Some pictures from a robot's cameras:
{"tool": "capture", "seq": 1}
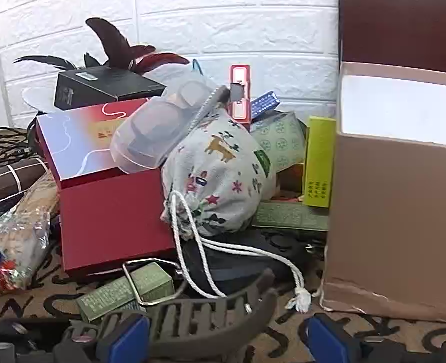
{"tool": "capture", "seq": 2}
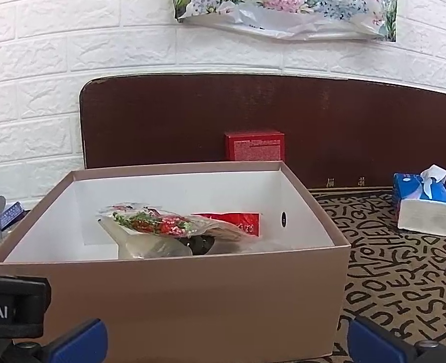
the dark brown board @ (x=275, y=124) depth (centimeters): 63.1
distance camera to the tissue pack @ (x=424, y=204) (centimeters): 50.1
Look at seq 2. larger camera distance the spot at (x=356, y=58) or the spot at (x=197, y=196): spot at (x=356, y=58)
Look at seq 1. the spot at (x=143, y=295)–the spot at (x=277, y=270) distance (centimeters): 8.2
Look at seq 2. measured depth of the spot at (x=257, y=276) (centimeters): 25.0
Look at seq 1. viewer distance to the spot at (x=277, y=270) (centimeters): 22.3
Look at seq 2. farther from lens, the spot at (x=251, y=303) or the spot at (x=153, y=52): spot at (x=153, y=52)
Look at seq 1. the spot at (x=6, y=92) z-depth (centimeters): 62.7
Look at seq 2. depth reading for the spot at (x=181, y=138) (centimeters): 60.9
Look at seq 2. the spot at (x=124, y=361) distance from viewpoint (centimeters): 26.6
